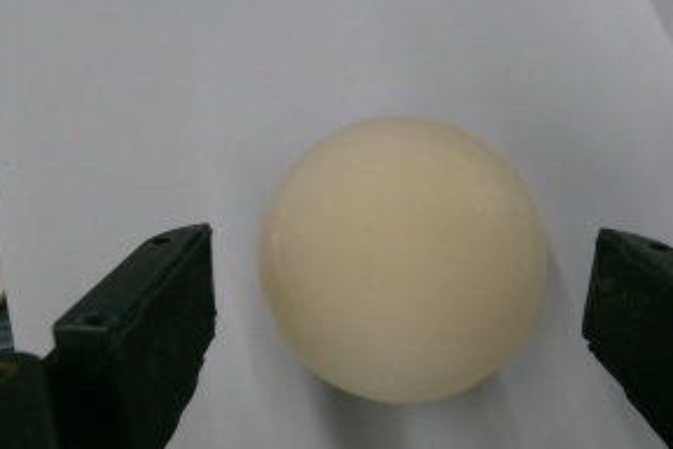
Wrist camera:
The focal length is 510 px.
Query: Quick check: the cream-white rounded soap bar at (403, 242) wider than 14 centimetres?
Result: no
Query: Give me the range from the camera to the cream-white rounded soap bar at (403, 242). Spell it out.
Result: eleven centimetres
